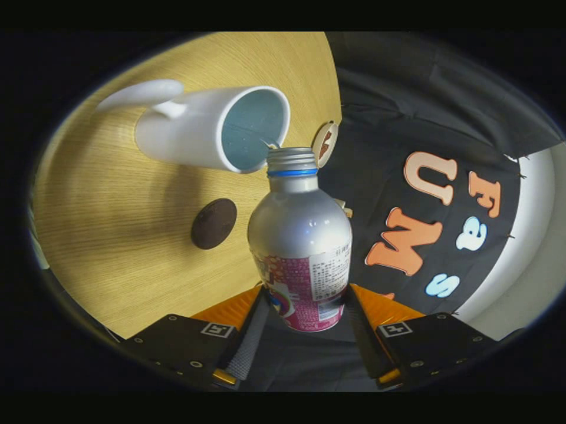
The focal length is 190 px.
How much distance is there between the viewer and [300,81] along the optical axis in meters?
0.37

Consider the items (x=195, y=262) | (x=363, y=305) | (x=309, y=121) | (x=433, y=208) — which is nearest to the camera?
(x=363, y=305)

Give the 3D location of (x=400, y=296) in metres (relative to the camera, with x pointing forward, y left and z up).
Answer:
(0.690, -0.546, -0.467)

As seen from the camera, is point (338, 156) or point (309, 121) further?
point (338, 156)

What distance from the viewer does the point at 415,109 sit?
2.131ft

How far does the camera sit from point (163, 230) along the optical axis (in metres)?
0.20

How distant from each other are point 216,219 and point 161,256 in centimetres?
11.5

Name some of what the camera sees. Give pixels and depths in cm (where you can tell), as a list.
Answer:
- white mug (212, 126): 9.3 cm
- silver metal bottle (300, 235): 9.9 cm
- small round wooden disc (325, 142)
- wooden table (115, 248)
- dark brown round coaster (213, 224): 28.5 cm

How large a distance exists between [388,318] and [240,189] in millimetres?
308

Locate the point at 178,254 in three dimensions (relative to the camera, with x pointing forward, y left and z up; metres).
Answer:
(0.227, 0.146, -0.066)

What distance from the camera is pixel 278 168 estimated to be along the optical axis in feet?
0.34

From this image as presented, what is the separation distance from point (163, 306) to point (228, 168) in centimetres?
25.4

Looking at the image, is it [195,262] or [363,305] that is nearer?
[363,305]

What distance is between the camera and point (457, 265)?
0.59 metres

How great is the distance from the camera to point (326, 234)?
10.0 cm

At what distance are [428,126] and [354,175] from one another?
56.8 centimetres

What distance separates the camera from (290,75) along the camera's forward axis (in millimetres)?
316

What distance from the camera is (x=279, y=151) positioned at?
0.10 m
